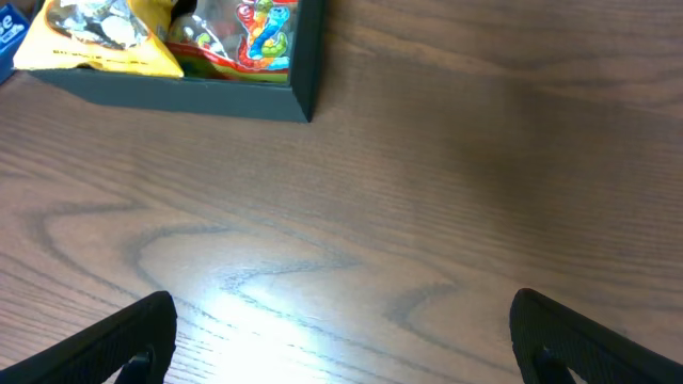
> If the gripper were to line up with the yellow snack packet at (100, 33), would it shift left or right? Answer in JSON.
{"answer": "left"}
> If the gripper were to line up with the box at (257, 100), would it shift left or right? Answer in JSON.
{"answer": "left"}
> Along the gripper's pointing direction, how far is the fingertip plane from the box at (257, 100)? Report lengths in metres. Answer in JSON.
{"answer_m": 0.188}
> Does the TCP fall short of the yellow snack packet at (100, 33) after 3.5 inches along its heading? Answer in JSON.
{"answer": true}
